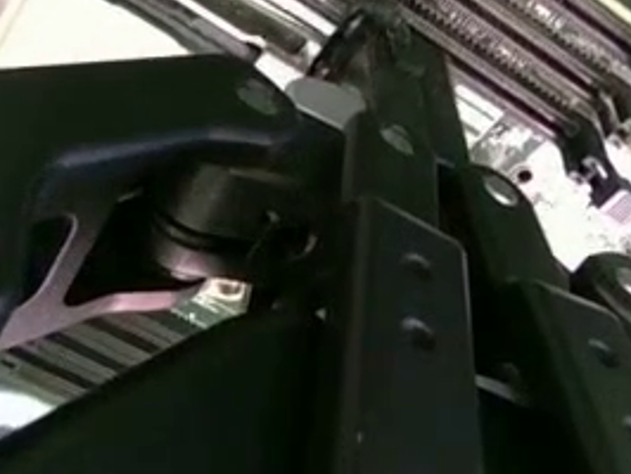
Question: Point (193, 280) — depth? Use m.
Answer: 0.114 meters

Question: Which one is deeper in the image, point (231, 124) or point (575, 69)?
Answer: point (575, 69)

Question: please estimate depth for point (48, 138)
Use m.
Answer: 0.092 meters

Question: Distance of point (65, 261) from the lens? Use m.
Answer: 0.101 meters

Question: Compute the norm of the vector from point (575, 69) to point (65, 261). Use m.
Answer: 0.105 meters

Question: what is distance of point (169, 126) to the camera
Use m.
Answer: 0.103 meters

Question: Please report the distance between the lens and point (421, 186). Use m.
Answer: 0.117 meters

